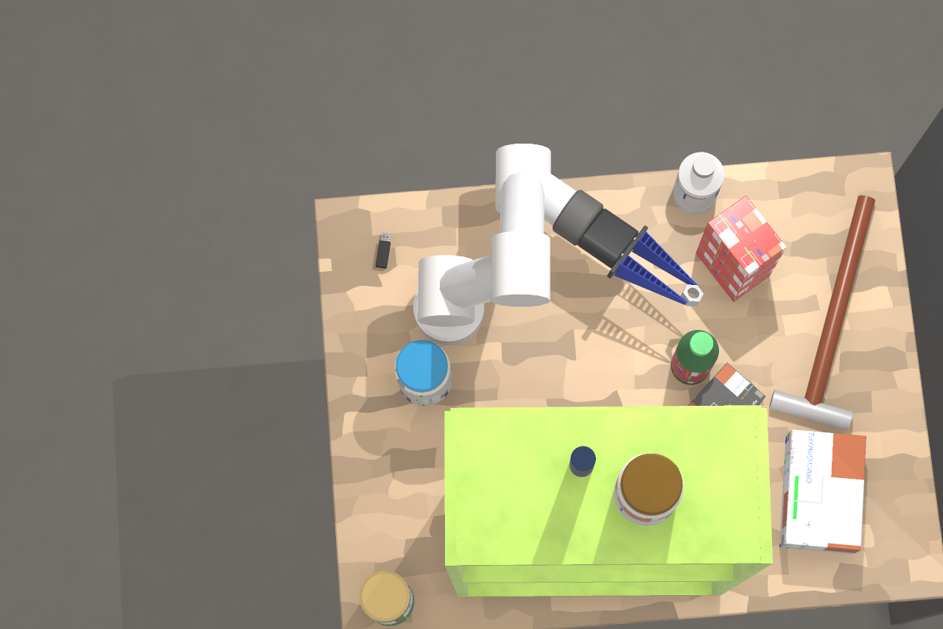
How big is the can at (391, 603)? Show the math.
Actual span ≈ 7.4 cm
Edge pixels: (366, 578), (406, 618)
Span in the image = √((406 − 366)² + (618 − 578)²) = 57 px
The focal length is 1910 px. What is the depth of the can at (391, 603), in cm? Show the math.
Distance = focal length × actual span / span in the image = 1910 × 7.4 / 57 = 248.0 cm
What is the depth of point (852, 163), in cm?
271.9
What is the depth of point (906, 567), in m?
2.598
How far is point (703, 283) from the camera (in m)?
2.687
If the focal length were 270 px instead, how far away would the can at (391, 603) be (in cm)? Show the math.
Distance = focal length × actual span / span in the image = 270 × 7.4 / 57 = 35.1 cm
